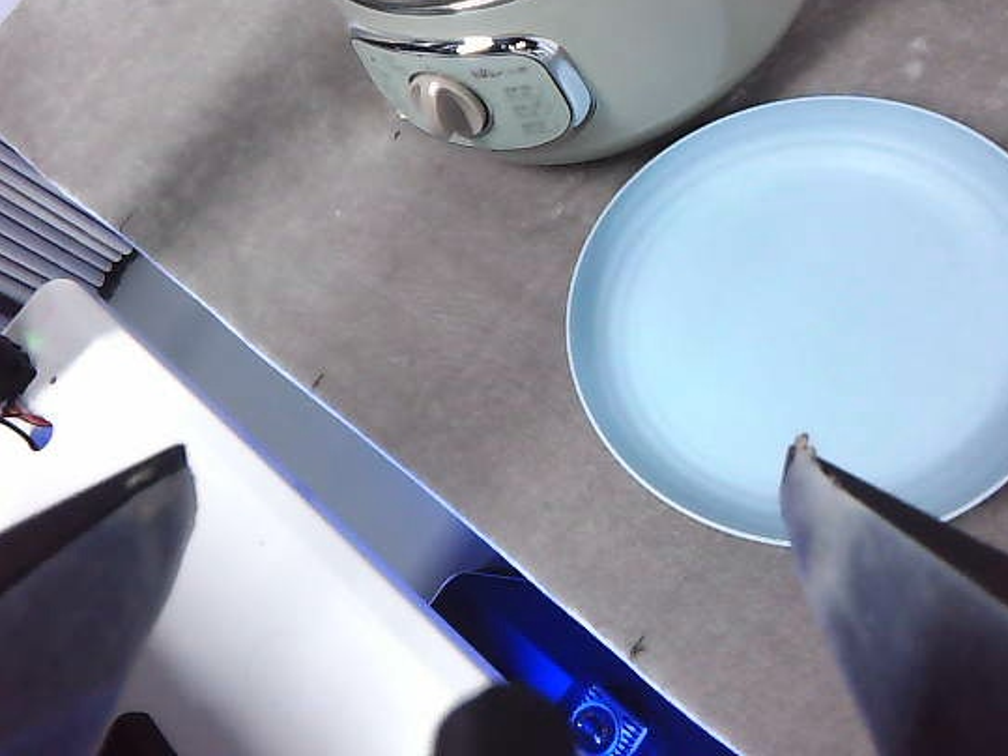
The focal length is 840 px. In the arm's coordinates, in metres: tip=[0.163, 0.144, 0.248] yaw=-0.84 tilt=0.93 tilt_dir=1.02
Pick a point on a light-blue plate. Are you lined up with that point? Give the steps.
Light-blue plate: at (844, 270)
Spot straight below the gripper: (706, 652)
Offset right in the image ≈ 0.079 m
Offset up in the image ≈ 0.149 m
Image right, in the arm's axes = (cos(yaw), sin(yaw)) = (cos(-0.84), sin(-0.84)) = (0.667, -0.745)
Image up, in the arm's axes = (-sin(yaw), cos(yaw)) = (0.745, 0.667)
Move = offset right * image right + offset up * image up = 0.079 * (0.667, -0.745) + 0.149 * (0.745, 0.667) = (0.164, 0.041) m
Target = tip + move = (0.163, 0.144) + (0.164, 0.041) = (0.327, 0.185) m
Length of the move = sqrt(0.164^2 + 0.041^2) = 0.169 m
Lined up (within 0.02 m)? 0.169 >= 0.02, so no
